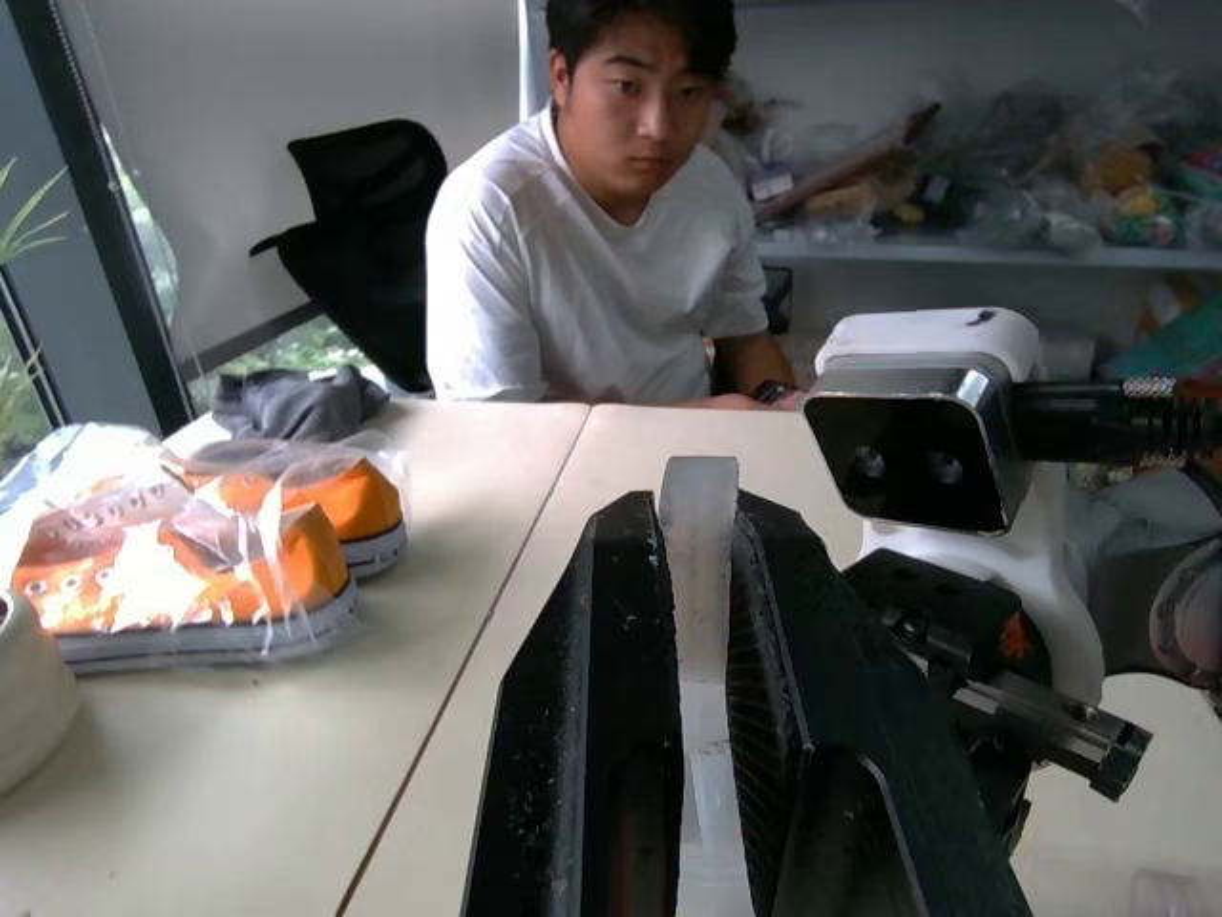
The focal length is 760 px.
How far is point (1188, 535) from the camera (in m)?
0.224
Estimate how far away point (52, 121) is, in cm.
87.8
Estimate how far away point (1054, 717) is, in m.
0.150
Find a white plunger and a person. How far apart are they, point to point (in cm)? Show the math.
White plunger: at (697, 612), depth ≈ 9.6 cm
Person: at (611, 251), depth ≈ 90.9 cm
Difference in the image plane ≈ 27.1 cm
Depth difference = 90.9 − 9.6 = 81.3 cm
Total distance = √(difference in the image plane² + depth difference²) = √(27.1² + 81.3²) = 85.7 cm
